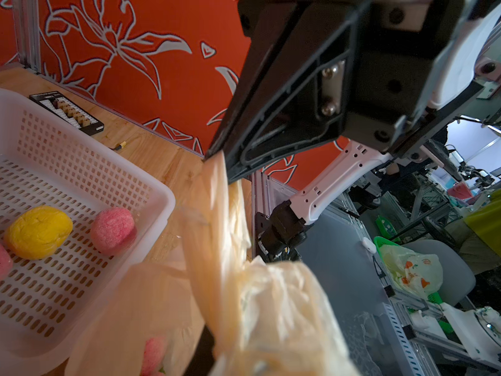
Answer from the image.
right of the claw: the yellow fruit located at (36,234)? Return JSON.
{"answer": false}
the depth at the yellow fruit located at (36,234) (centimetres)? Return JSON.
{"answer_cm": 27.5}
